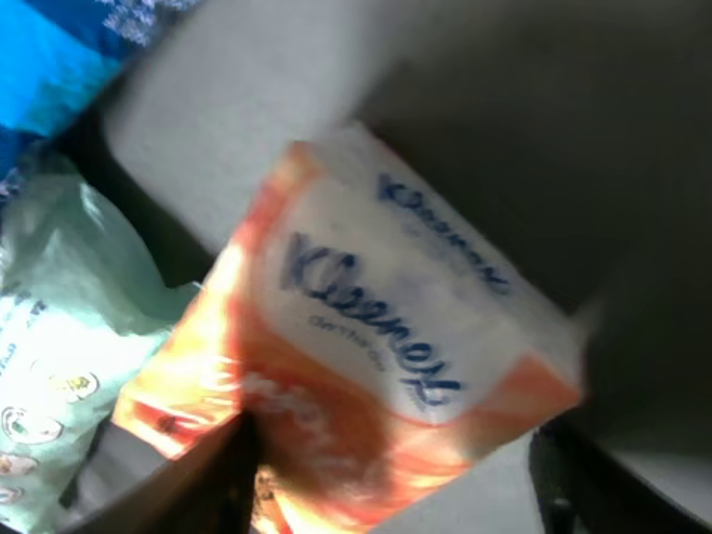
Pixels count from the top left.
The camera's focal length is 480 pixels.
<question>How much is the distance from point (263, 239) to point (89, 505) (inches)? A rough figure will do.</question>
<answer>Just about 6 inches.</answer>
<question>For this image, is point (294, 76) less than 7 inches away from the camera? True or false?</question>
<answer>True</answer>
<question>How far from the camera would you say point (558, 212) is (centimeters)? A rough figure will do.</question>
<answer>Looks like 8 centimeters.</answer>
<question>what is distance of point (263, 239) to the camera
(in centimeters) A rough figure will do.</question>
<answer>About 7 centimeters from the camera.</answer>
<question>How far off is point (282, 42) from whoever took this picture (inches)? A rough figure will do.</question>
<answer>Maybe 3 inches.</answer>
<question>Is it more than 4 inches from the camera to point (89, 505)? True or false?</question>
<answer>True</answer>
